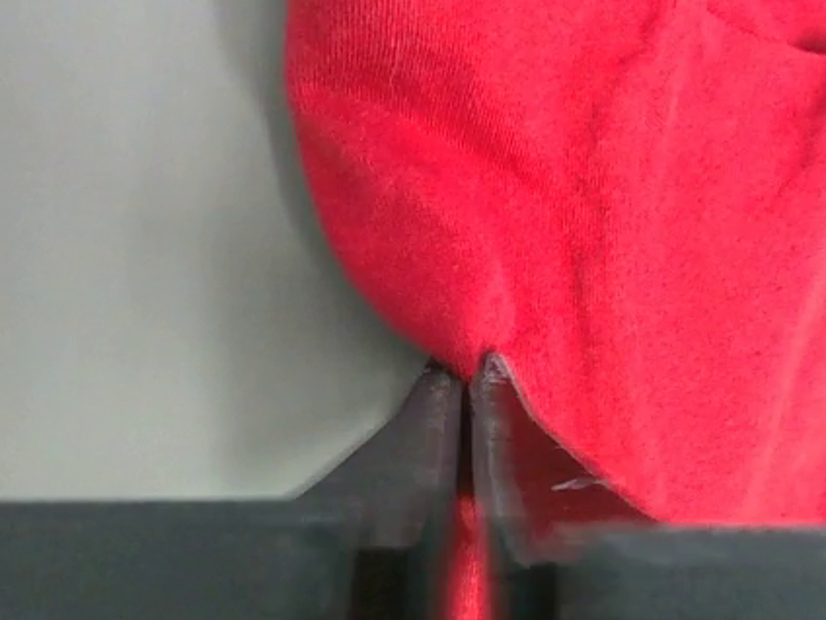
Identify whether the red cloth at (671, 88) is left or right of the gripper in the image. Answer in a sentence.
Relative to the gripper, the red cloth is on the right.

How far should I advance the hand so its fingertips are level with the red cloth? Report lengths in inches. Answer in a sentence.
The gripper's remaining advance to be level with the red cloth is 2.1 inches.

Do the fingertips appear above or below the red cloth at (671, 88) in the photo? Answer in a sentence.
In the photo, the fingertips are below the red cloth at (671, 88).

